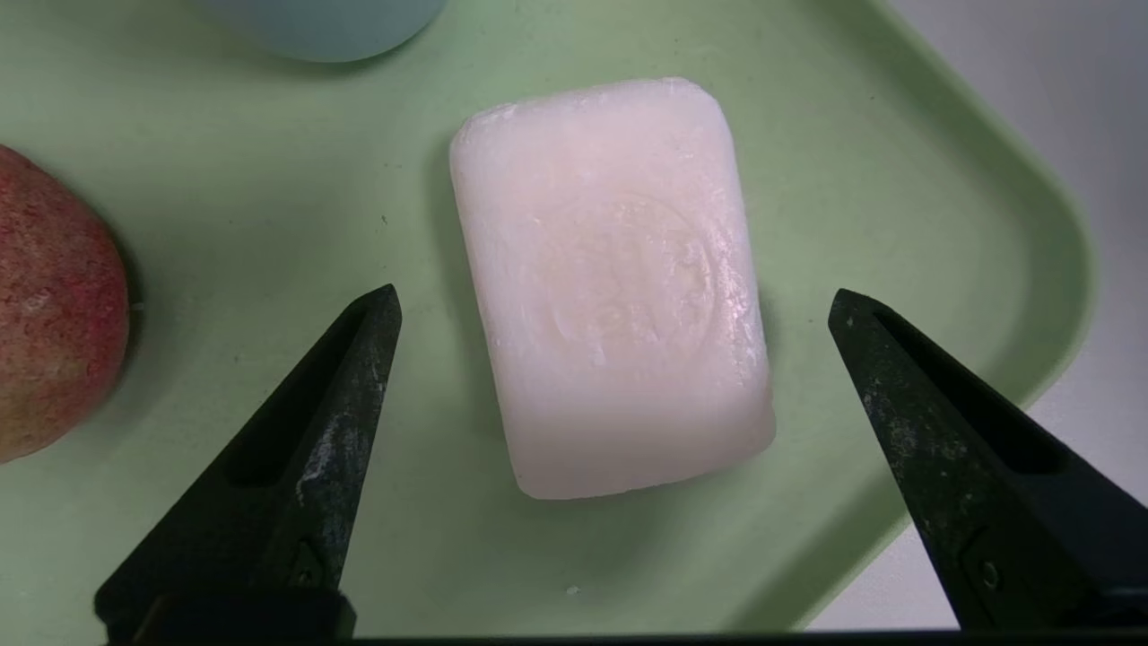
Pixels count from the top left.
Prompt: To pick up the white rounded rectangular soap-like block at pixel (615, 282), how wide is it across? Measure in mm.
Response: 58 millimetres.

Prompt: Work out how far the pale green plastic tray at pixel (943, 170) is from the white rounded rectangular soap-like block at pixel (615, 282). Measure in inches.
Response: 3.7 inches.

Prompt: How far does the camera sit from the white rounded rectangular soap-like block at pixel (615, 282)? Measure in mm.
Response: 120 millimetres.

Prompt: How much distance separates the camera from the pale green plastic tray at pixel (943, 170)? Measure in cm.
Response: 14.5 centimetres.

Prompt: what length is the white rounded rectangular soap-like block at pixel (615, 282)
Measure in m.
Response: 0.083 metres.

